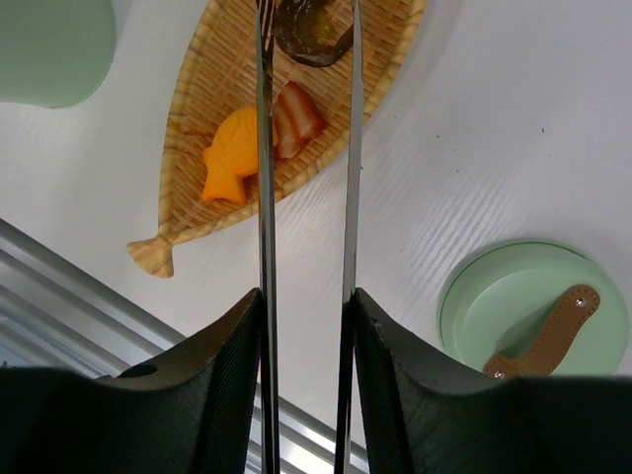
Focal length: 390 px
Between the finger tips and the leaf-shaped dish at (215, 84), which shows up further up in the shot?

The leaf-shaped dish at (215, 84).

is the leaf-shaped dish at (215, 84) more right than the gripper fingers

No.

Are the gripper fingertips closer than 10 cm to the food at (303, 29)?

No.

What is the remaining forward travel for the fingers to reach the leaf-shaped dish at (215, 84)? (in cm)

~13.8 cm.

